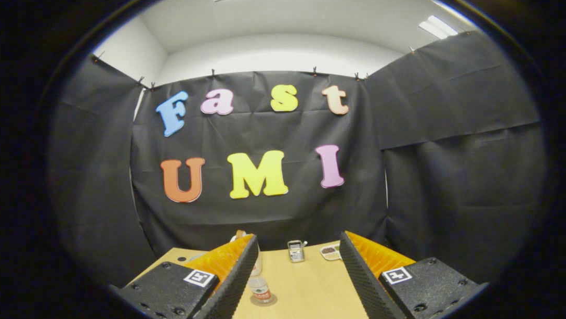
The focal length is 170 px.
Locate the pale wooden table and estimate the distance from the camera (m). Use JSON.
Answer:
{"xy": [313, 294], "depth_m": 0.406}

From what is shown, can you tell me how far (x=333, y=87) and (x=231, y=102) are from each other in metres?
0.803

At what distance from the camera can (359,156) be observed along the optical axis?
3.623ft

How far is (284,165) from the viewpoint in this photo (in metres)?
1.032

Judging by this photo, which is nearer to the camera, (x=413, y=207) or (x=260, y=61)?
(x=413, y=207)

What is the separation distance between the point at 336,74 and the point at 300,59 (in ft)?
1.235

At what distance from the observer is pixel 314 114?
113.9 cm

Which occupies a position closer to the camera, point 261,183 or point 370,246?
point 370,246

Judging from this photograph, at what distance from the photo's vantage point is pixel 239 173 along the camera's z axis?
39.20 inches

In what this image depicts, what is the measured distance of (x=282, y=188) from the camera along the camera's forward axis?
0.996 metres

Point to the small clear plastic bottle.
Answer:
(261, 289)

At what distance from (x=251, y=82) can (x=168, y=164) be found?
34.90 inches

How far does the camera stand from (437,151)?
0.676 meters

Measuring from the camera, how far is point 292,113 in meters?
1.132

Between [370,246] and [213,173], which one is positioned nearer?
[370,246]

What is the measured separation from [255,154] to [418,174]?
1.038 meters

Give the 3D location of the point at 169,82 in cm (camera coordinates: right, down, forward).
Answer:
(-106.2, -83.2, 115.6)

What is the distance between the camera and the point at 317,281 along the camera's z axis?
49.0cm

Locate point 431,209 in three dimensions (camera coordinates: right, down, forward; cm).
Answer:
(88.0, 33.0, 68.6)
